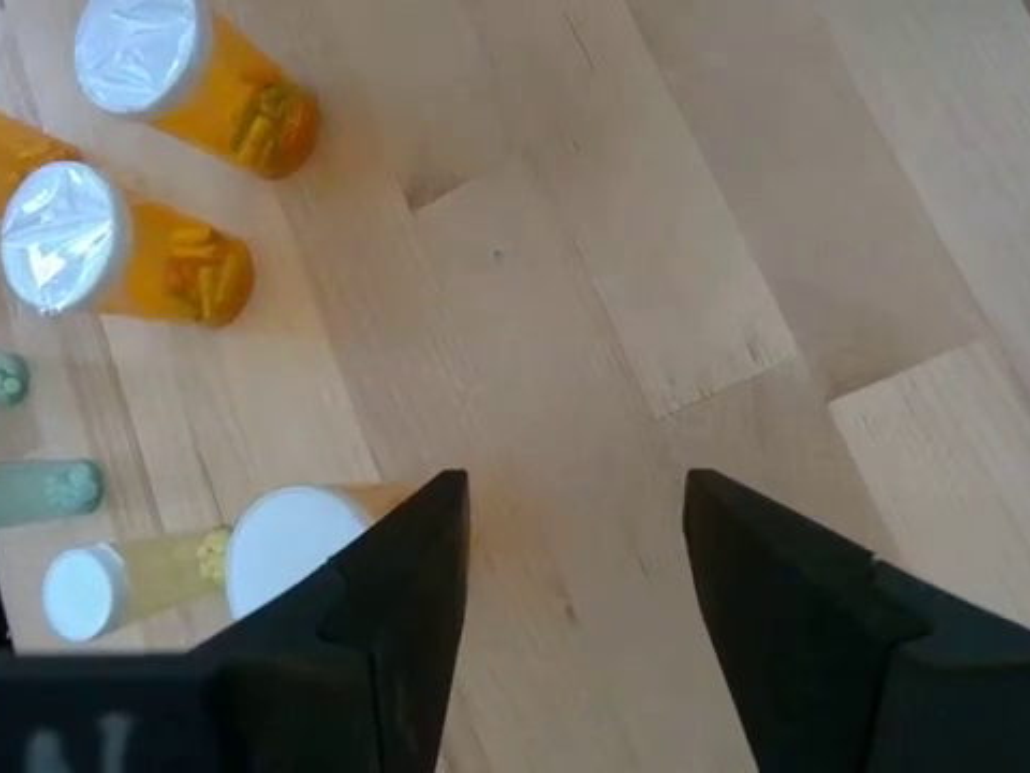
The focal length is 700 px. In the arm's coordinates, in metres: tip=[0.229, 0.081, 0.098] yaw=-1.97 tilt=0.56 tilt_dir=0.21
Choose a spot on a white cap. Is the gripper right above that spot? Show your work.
White cap: pixel (303, 522)
Where the gripper would land: (675, 482)
Error right in the image ≈ -0.081 m
Error up in the image ≈ -0.009 m
Image right, in the arm's axes = (cos(yaw), sin(yaw)) = (cos(-1.97), sin(-1.97)) = (-0.389, -0.921)
Image up, in the arm's axes = (-sin(yaw), cos(yaw)) = (0.921, -0.389)
Move = error right * image right + error up * image up = -0.081 * (-0.389, -0.921) + (-0.009) * (0.921, -0.389) = (0.023, 0.078) m
Goal = tip + move = (0.229, 0.081) + (0.023, 0.078) = (0.252, 0.159) m
Length of the move = sqrt(0.023^2 + 0.078^2) = 0.081 m
Lined up (within 0.02 m)? 0.081 >= 0.02, so no
